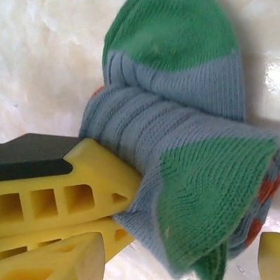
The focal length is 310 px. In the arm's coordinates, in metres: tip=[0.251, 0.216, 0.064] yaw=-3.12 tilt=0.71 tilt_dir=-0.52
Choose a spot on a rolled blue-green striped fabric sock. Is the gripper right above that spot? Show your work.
Rolled blue-green striped fabric sock: at (179, 136)
Spot straight below the gripper: (181, 247)
Error right in the picture ~ -0.013 m
Error up in the picture ~ 0.031 m
Picture right, in the arm's axes = (cos(yaw), sin(yaw)) = (cos(-3.12), sin(-3.12)) = (-1.000, -0.022)
Picture up, in the arm's axes = (-sin(yaw), cos(yaw)) = (0.022, -1.000)
Move = error right * picture right + error up * picture up = -0.013 * (-1.000, -0.022) + 0.031 * (0.022, -1.000) = (0.014, -0.031) m
New position = tip + move = (0.251, 0.216) + (0.014, -0.031) = (0.265, 0.185) m
Length of the move = sqrt(0.014**2 + (-0.031)**2) = 0.034 m
Lined up (within 0.02 m)? 0.034 >= 0.02, so no
